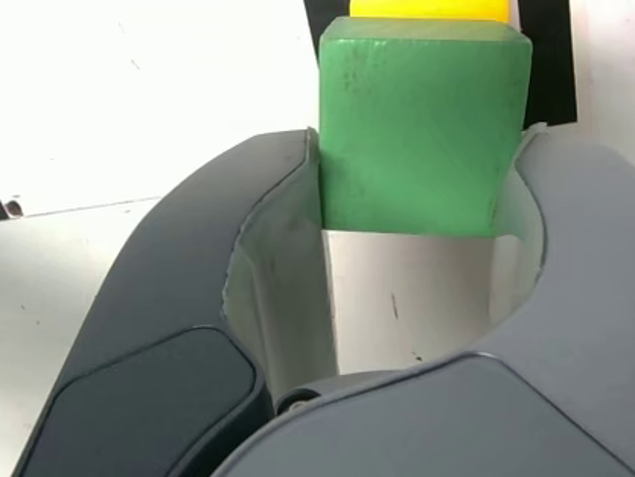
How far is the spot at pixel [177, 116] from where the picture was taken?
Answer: 10.1 in
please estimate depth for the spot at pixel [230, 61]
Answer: 9.5 in
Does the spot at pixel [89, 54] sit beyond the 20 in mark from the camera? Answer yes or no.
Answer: no
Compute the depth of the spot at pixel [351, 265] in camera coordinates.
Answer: 11.0 in
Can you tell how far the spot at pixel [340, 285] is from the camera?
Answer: 11.2 in
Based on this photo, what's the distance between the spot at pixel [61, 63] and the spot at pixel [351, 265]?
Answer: 6.2 in
